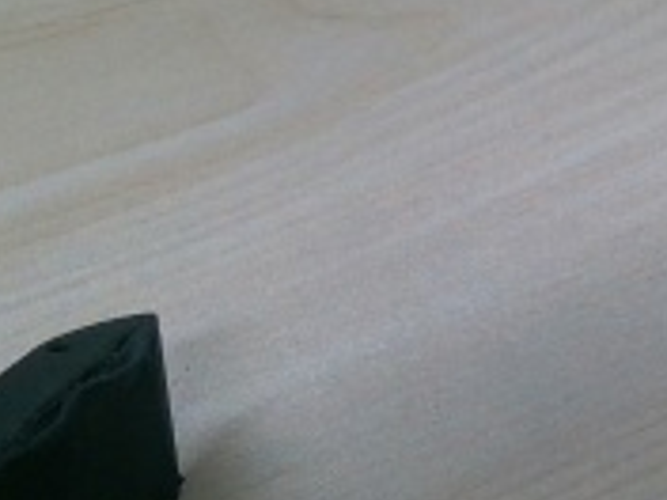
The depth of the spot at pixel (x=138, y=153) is 13.0 cm.
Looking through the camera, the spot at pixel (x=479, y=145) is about 12.1 cm away.
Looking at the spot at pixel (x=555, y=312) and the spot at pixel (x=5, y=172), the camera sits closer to the spot at pixel (x=555, y=312).
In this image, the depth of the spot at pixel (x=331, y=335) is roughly 11.0 cm.
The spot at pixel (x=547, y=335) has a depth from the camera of 10.4 cm.
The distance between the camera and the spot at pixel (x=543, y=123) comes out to 12.2 cm.
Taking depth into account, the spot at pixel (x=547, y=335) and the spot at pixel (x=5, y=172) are 8.3 cm apart.
